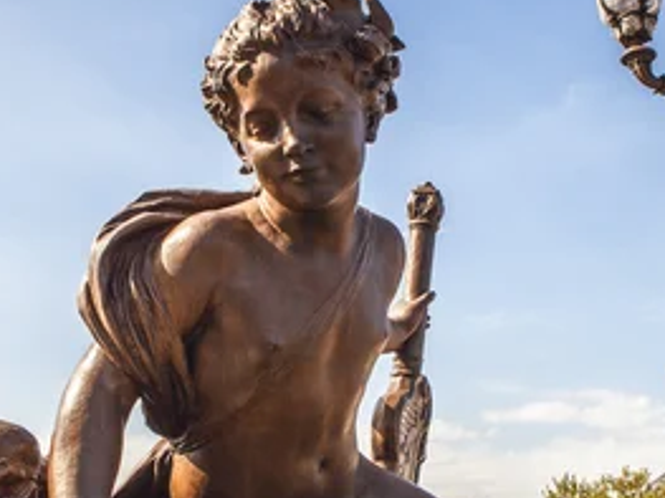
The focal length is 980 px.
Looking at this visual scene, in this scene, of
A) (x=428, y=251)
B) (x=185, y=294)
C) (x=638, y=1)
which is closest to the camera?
(x=185, y=294)

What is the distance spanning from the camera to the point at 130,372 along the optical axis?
200 centimetres

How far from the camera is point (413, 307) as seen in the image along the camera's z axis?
2901 mm

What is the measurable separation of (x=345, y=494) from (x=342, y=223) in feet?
2.03

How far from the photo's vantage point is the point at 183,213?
226 centimetres

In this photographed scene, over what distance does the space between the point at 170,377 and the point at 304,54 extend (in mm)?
730

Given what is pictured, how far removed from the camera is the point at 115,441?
195 centimetres

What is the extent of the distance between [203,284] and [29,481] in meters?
0.54

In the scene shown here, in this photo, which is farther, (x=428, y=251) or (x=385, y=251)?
(x=428, y=251)

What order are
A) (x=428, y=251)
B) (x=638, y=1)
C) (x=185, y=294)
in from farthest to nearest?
(x=638, y=1) > (x=428, y=251) > (x=185, y=294)

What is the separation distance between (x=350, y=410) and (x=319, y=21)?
2.81 ft

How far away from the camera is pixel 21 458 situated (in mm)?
1990

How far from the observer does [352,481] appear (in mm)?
2267

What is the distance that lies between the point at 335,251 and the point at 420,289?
1810mm

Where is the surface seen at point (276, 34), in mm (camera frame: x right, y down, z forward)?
(-115, -442, 2080)

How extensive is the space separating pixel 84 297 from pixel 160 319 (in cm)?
18

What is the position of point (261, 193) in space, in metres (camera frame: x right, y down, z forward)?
(-0.16, -0.12, 2.21)

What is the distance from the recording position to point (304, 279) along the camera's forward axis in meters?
2.14

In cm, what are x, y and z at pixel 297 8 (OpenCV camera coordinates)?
(-7, -50, 211)

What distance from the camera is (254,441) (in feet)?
6.82

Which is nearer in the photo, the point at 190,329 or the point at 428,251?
the point at 190,329

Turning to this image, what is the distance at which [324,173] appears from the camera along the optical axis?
2.10 m
